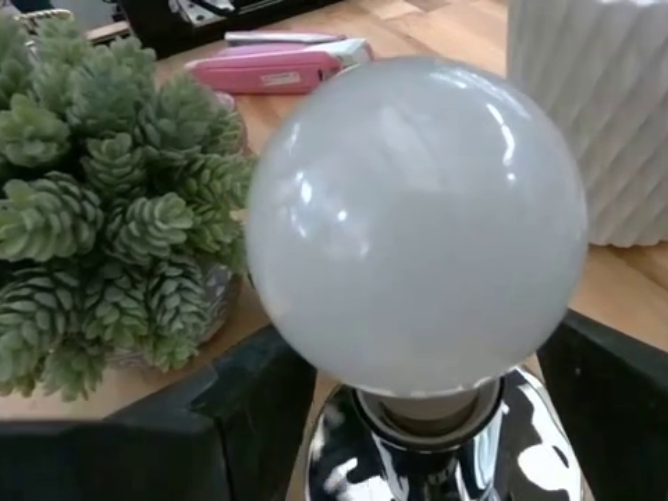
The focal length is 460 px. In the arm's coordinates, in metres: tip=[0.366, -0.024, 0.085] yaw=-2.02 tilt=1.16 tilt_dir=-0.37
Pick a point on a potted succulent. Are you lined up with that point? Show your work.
Potted succulent: at (78, 209)
Spot straight below the gripper: (435, 326)
Gap right in the image ≈ -0.096 m
Gap up in the image ≈ 0.034 m
Image right, in the arm's axes = (cos(yaw), sin(yaw)) = (cos(-2.02), sin(-2.02)) = (-0.434, -0.901)
Image up, in the arm's axes = (-sin(yaw), cos(yaw)) = (0.901, -0.434)
Move = gap right · image right + gap up · image up = -0.096 · (-0.434, -0.901) + 0.034 · (0.901, -0.434) = (0.072, 0.072) m
New position = tip + move = (0.366, -0.024) + (0.072, 0.072) = (0.438, 0.048) m
Length of the move = √(0.072² + 0.072²) = 0.102 m
Lined up (within 0.02 m)? 0.102 ≥ 0.02, so no
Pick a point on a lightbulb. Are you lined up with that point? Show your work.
Lightbulb: at (416, 221)
Spot straight below the gripper: (435, 326)
Gap right in the image ≈ 0.001 m
Gap up in the image ≈ -0.018 m (as if seen from straight overhead; perspective puts the point's pixel above the landing spot)
Image right, in the arm's axes = (cos(yaw), sin(yaw)) = (cos(-2.02), sin(-2.02)) = (-0.434, -0.901)
Image up, in the arm's axes = (-sin(yaw), cos(yaw)) = (0.901, -0.434)
Move = gap right · image right + gap up · image up = 0.001 · (-0.434, -0.901) + (-0.018) · (0.901, -0.434) = (-0.017, 0.007) m
New position = tip + move = (0.366, -0.024) + (-0.017, 0.007) = (0.349, -0.017) m
Length of the move = √((-0.017)² + 0.007²) = 0.018 m
Lined up (within 0.02 m)? 0.018 < 0.02, so yes
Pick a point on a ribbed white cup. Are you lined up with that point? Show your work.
Ribbed white cup: at (663, 96)
Spot straight below the gripper: (435, 326)
Gap right in the image ≈ 0.089 m
Gap up in the image ≈ 0.093 m
Image right, in the arm's axes = (cos(yaw), sin(yaw)) = (cos(-2.02), sin(-2.02)) = (-0.434, -0.901)
Image up, in the arm's axes = (-sin(yaw), cos(yaw)) = (0.901, -0.434)
Move = gap right · image right + gap up · image up = 0.089 · (-0.434, -0.901) + 0.093 · (0.901, -0.434) = (0.045, -0.121) m
New position = tip + move = (0.366, -0.024) + (0.045, -0.121) = (0.411, -0.145) m
Length of the move = √(0.045² + (-0.121)²) = 0.129 m
Lined up (within 0.02 m)? 0.129 ≥ 0.02, so no
